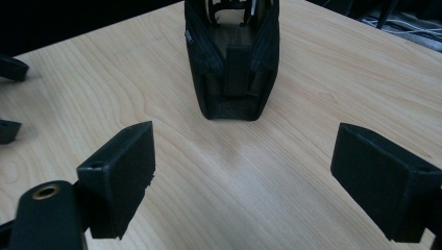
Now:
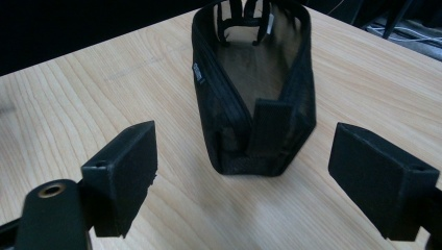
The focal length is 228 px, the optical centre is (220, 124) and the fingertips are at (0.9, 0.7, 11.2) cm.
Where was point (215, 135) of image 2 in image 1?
[201, 78]
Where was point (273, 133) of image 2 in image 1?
[241, 72]
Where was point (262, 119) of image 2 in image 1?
[231, 59]
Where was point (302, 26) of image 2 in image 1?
[274, 2]
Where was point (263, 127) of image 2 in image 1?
[232, 66]
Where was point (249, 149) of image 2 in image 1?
[225, 88]
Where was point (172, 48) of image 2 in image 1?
[170, 29]
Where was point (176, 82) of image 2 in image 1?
[174, 56]
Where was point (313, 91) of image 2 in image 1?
[276, 47]
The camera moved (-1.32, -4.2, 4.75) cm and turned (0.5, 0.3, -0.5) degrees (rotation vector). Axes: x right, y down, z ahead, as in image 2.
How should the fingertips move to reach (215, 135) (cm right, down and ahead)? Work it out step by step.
In image 1: (201, 78)
Lens distortion: small
Without the rotation = (201, 78) rotated by (-0.5, -0.3, 0.5) degrees = (200, 80)
Parallax in y = 80 − 135 = -55 px
Pixels from centre = 80 − 124 = -44 px
Depth = (focal length × move down − pixels from centre × move ahead) ÷ parallax = (228 × (-4.2) − (-44) × 4.75) ÷ (-55) = (-957.6 − (-209)) ÷ (-55) = -748.6 ÷ (-55) = 13.6 cm
Right of the camera = (x − centre x) × depth ÷ focal length = (215 − 220) × 13.6 ÷ 228 = -0.3 cm
Down from the camera = (y − centre y) × depth ÷ focal length = (135 − 124) × 13.6 ÷ 228 = 0.7 cm
Offset = (right, down, depth) − fingertips = (-0.3, 0.7, 13.6) − (0.9, 0.7, 11.2) = (-1.2, 0.0, 2.4) cm
If I closed now, would that point be between the fingertips? no
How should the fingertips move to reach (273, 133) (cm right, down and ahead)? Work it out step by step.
In image 1: (241, 72)
Lens distortion: small
Without the rotation = (241, 72) rotated by (-0.5, -0.3, 0.5) degrees = (240, 74)
Parallax in y = 74 − 133 = -59 px
Pixels from centre = 74 − 124 = -50 px
Depth = (focal length × move down − pixels from centre × move ahead) ÷ parallax = (228 × (-4.2) − (-50) × 4.75) ÷ (-59) = (-957.6 − (-237.5)) ÷ (-59) = -720.1 ÷ (-59) = 12.2 cm
Right of the camera = (x − centre x) × depth ÷ focal length = (273 − 220) × 12.2 ÷ 228 = 2.8 cm
Down from the camera = (y − centre y) × depth ÷ focal length = (133 − 124) × 12.2 ÷ 228 = 0.5 cm
Offset = (right, down, depth) − fingertips = (2.8, 0.5, 12.2) − (0.9, 0.7, 11.2) = (1.9, -0.2, 1.0) cm
If I closed now, would that point be between the fingertips? maybe
